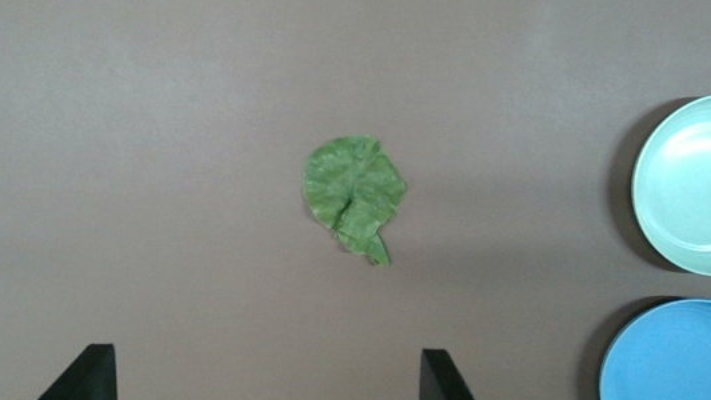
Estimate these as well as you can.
Question: What depth would a depth sensor at the camera report for the lettuce? Answer in a sentence.
Answer: It's 22.6 inches away.

Question: Ignore everything else; how wide is the lettuce? Answer in a sentence.
Answer: I'd put it at 4.3 inches.

Question: how far away is the mint plate at (686, 184) from the lettuce at (354, 192)
Tell me briefly.
Answer: Best guess: 14.5 inches.

Question: At what distance from the camera does the mint plate appear? Tell me briefly.
Answer: Somewhere near 22.3 inches.

